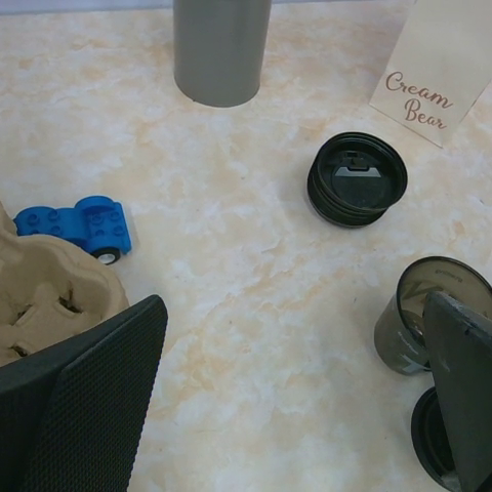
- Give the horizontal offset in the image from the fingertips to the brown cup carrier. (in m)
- 0.205 m left
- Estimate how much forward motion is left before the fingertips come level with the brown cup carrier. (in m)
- ~0.093 m
